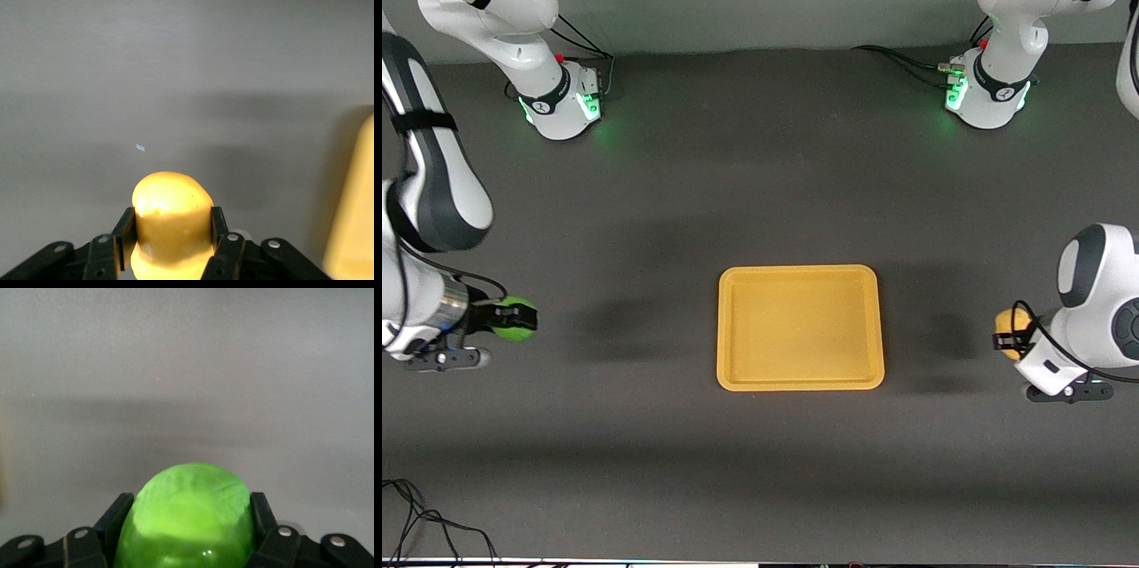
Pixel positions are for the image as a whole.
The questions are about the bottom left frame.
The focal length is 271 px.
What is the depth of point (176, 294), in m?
0.32
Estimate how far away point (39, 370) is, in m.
0.35
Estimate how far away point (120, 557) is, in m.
0.12
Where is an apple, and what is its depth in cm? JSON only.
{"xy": [187, 522], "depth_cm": 11.0}
